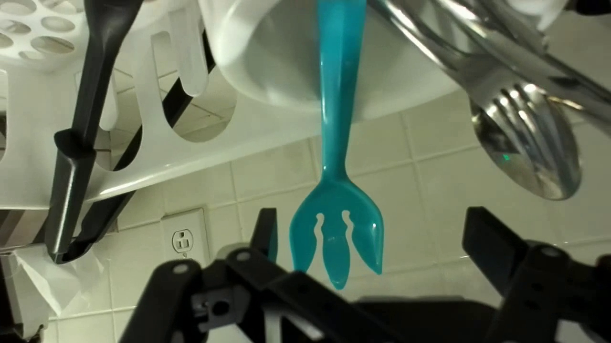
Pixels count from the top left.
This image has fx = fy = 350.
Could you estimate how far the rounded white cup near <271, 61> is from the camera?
5.9 inches

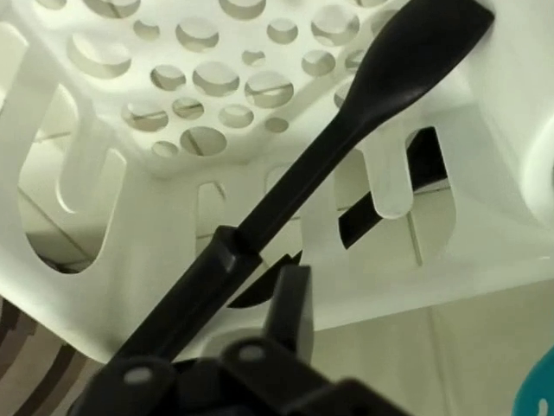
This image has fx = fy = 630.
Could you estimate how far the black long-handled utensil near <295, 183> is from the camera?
11.6 inches

